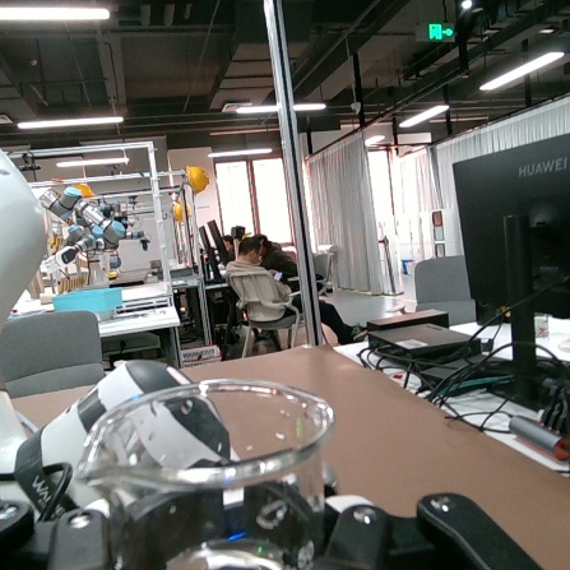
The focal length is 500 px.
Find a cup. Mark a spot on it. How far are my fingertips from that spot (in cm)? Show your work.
Where the fingertips would meet: at (236, 468), depth ≈ 16.4 cm
Cup: at (205, 471), depth ≈ 10.2 cm
Ahead = object depth - fingertip depth = 10.2 - 16.4 = -6.2 cm
Right of the fingertips ≈ -0.2 cm
Down from the fingertips ≈ -2.2 cm
Straight-line distance = √(ahead² + right² + down²) = √((-6.2)² + (-0.2)² + (-2.2)²) = 6.6 cm
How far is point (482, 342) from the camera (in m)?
1.225
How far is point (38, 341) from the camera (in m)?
2.104
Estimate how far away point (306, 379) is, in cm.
112.3
